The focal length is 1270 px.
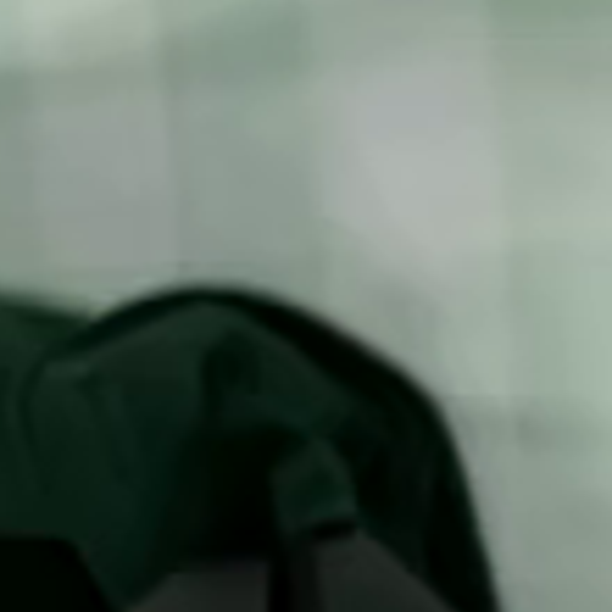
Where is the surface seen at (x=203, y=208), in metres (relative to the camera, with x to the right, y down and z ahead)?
(-0.023, -0.022, 0.288)

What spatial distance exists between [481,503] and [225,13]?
0.12 m

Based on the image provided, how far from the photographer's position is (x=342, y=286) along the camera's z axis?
0.887 feet

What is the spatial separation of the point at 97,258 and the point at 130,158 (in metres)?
0.03

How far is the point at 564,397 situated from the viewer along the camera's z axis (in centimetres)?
24.6

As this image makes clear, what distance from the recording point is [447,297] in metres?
0.26

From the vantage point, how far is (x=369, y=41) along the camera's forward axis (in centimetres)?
26.2

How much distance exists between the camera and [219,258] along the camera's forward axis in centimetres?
28.7

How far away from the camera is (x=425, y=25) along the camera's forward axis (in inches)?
10.04

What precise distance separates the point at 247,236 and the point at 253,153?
0.061 ft

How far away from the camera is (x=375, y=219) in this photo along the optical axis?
10.42 inches

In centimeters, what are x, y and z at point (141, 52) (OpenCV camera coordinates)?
(-3.8, -5.9, 29.4)

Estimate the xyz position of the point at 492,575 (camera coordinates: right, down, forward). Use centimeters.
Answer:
(3.7, 5.4, 25.8)

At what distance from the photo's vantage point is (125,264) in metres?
0.30

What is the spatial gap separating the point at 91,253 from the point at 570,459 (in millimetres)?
126

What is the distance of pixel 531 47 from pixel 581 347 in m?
0.06

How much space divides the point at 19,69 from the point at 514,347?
0.477 ft

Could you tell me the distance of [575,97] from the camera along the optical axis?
24.0cm
